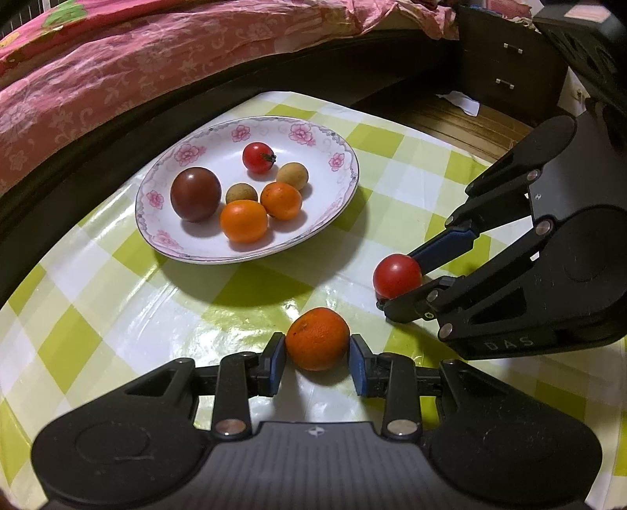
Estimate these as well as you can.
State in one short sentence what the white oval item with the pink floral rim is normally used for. It is normally used for holding or serving food.
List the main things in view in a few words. Plate, small round fruits, tablecloth, two black grippers, bed, dark drawers
Tell me how far into the scene the dark tomato near [195, 193] sits, measured from the camera. No need to be exact. ~19 cm
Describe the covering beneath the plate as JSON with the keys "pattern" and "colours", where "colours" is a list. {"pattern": "checked", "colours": ["green", "white"]}
the small orange mandarin near [318, 339] further from lens than the white flowered plate near [345, 157]
Return a boolean. False
